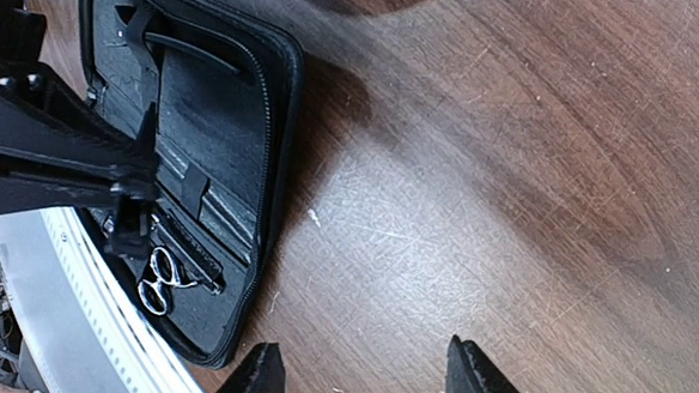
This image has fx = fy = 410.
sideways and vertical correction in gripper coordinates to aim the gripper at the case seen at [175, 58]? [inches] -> 3.8 inches left and 2.0 inches up.
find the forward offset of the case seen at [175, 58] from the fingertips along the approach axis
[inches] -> 5.3 inches.
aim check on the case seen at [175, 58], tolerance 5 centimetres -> No.
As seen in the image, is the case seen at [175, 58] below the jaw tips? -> No.
